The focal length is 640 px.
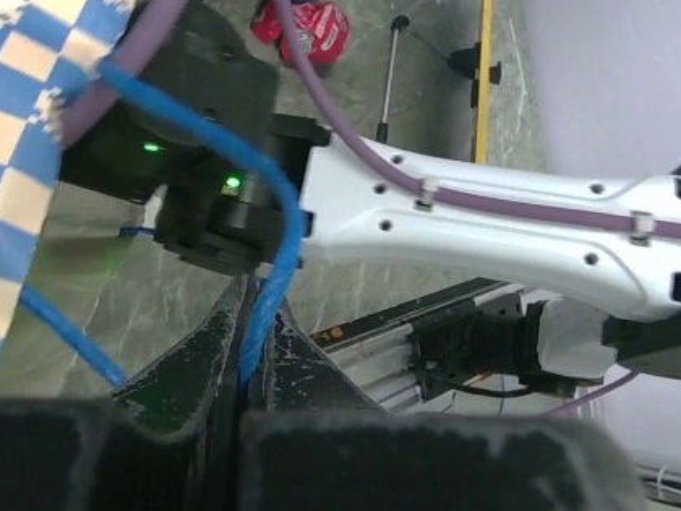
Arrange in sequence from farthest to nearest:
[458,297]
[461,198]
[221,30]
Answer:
[458,297], [461,198], [221,30]

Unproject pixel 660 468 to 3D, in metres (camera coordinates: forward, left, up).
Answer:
(0.895, -0.423, -0.280)

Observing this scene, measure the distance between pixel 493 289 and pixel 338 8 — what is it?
0.374m

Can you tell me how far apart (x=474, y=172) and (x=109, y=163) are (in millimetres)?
166

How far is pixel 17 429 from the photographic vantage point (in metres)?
0.035

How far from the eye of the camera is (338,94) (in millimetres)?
591

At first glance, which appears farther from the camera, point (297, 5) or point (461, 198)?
point (297, 5)

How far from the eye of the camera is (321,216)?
30.1cm

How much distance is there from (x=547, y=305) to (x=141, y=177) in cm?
42.7

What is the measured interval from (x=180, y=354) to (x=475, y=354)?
602 mm

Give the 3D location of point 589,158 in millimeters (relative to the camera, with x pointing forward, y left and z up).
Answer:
(881, -336, 133)

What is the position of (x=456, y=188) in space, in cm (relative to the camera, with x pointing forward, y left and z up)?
(30.2, -5.4, 3.1)

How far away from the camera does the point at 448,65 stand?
71.8cm

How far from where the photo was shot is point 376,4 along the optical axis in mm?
635

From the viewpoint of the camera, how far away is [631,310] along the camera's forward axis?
30.7 centimetres

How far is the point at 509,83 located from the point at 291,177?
1.922 feet

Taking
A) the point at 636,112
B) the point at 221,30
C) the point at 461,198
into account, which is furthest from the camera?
the point at 636,112

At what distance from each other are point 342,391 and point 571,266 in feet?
0.757

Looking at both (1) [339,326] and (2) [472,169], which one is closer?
(2) [472,169]

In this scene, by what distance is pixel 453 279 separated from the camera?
710mm

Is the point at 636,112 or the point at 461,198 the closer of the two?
the point at 461,198

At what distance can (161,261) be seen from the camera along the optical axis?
1.491ft

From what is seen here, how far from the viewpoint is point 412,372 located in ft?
2.137
